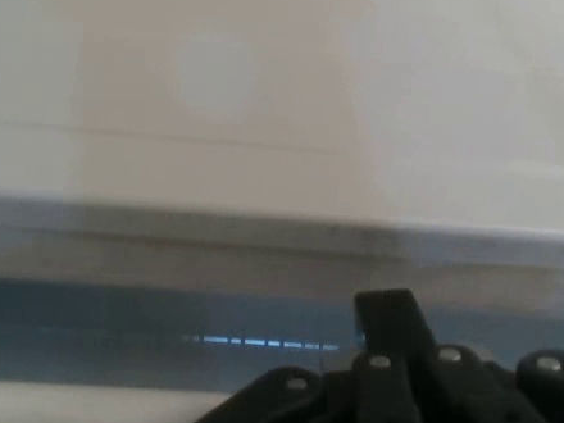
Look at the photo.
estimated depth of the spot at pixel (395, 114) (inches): 8.3
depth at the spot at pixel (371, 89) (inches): 8.5
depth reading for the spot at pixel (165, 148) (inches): 7.7
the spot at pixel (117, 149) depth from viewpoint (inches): 7.6
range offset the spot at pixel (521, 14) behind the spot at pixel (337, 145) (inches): 1.3
